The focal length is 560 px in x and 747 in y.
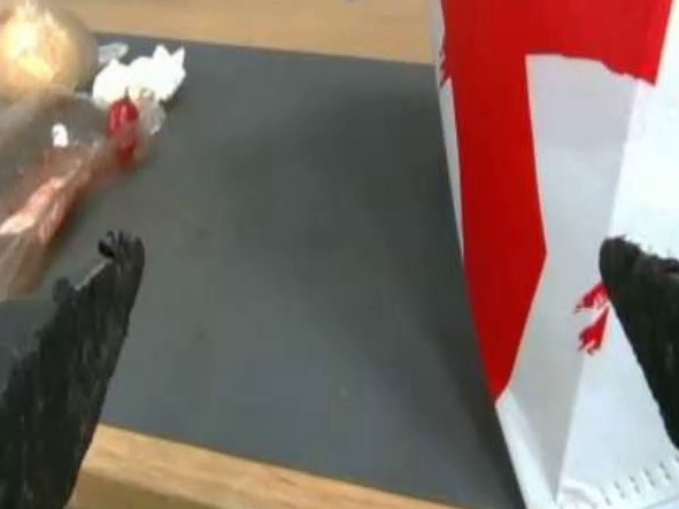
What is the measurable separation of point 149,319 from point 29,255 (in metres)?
0.077

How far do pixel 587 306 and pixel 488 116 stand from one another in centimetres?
6.1

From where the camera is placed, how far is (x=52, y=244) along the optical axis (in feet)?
1.097

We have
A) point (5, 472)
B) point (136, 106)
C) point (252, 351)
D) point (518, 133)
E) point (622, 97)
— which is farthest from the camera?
point (136, 106)

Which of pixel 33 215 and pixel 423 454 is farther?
pixel 33 215

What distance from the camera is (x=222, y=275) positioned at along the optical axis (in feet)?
1.055

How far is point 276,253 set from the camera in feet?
1.105

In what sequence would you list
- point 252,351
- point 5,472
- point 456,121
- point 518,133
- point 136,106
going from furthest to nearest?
point 136,106, point 252,351, point 456,121, point 518,133, point 5,472

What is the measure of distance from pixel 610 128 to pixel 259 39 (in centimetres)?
49.3

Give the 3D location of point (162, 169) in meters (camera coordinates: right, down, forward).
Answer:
(-0.129, -0.046, 0.402)

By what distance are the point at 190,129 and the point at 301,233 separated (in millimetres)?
149

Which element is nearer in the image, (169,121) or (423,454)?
(423,454)

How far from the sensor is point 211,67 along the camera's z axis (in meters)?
0.538

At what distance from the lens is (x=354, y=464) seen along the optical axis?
23.8 centimetres

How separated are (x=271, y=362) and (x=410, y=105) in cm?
27.0

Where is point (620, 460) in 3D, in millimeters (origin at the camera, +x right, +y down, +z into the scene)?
(96, 53, 193)

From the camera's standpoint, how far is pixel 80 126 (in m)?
0.423

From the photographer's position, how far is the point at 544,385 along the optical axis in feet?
0.671

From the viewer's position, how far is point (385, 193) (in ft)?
1.274

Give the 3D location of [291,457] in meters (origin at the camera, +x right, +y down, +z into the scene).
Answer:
(-0.021, 0.066, 0.240)

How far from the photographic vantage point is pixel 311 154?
0.422 m

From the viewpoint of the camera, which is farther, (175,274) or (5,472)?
(175,274)

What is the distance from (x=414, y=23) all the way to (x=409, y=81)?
14.9 centimetres
